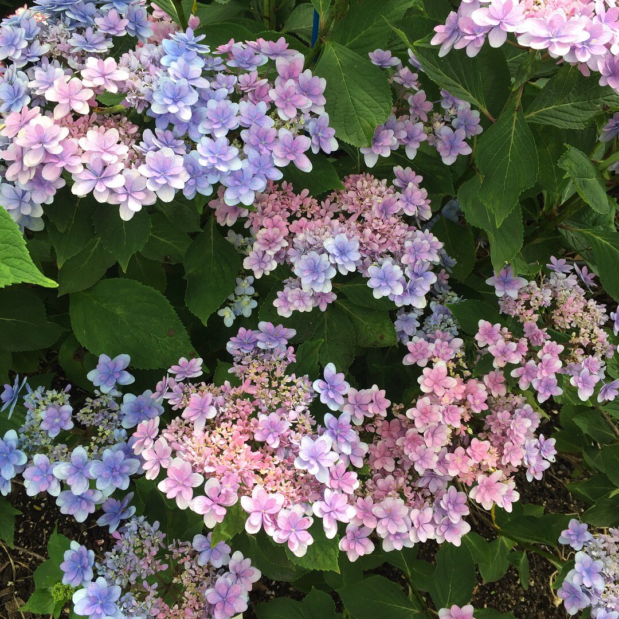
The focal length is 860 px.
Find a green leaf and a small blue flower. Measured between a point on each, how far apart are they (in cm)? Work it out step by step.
Green leaf: pixel (506, 161), depth ≈ 77.9 cm
Small blue flower: pixel (113, 471), depth ≈ 76.8 cm
Offset in the image plane ≈ 45.1 cm
Depth offset = 77.9 - 76.8 = 1.1 cm
Straight-line distance = √(offset in the image plane² + depth offset²) = √(45.1² + 1.1²) = 45.1 cm
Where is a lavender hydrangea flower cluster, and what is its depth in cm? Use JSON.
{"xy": [420, 117], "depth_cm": 87.6}
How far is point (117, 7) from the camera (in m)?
0.79
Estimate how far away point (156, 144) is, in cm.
73.2
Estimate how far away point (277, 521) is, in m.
0.70
